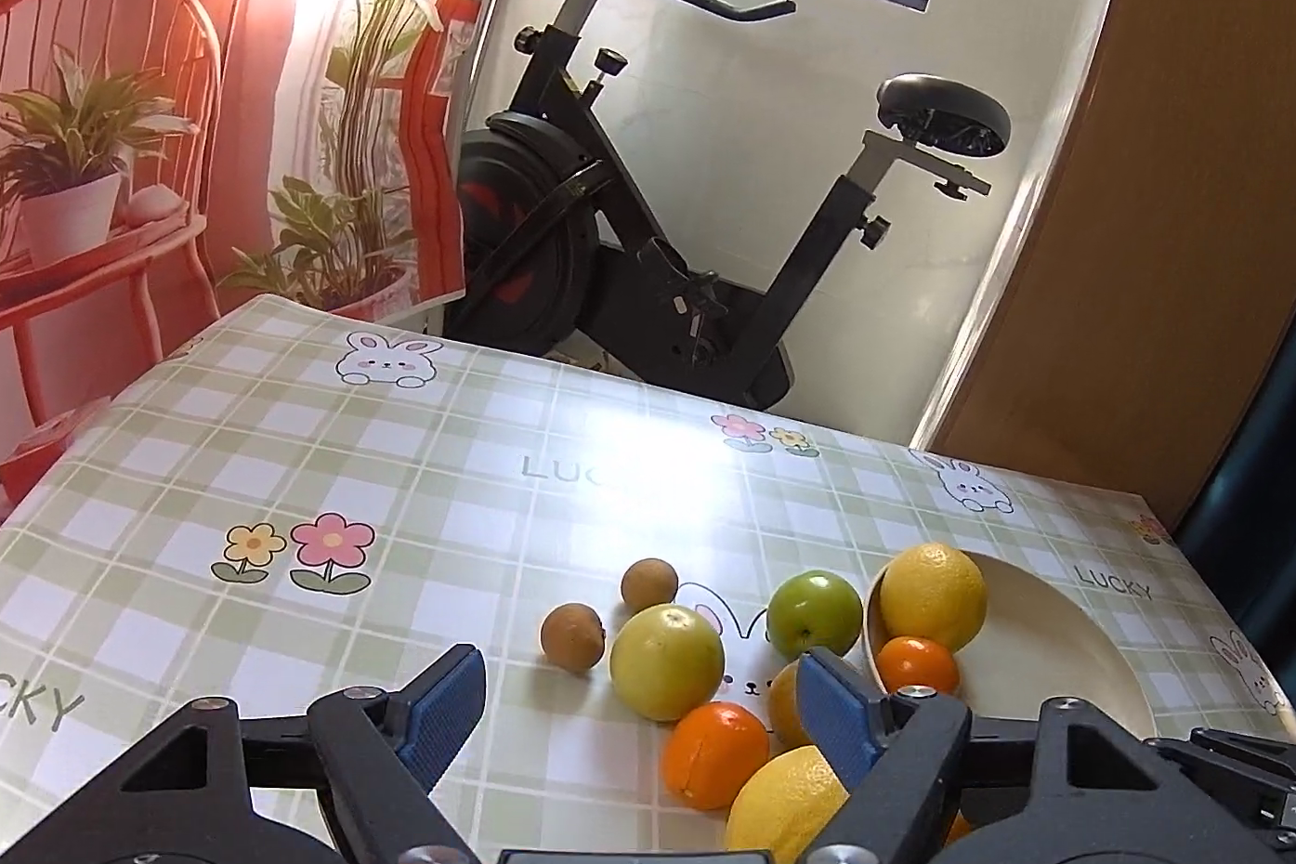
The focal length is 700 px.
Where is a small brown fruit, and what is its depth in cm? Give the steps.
Pixel: (570, 636)
Opposite edges: (549, 661), (597, 614)
Span in the image = √((597 - 549)² + (661 - 614)²) = 67 px
True span ≈ 2.7 cm
Distance = focal length × true span / span in the image = 700 × 2.7 / 67 = 28.2 cm
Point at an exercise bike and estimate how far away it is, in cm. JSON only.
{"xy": [540, 179], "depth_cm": 109.8}
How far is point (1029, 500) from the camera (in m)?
0.519
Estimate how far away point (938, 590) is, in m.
0.305
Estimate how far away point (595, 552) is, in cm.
34.8
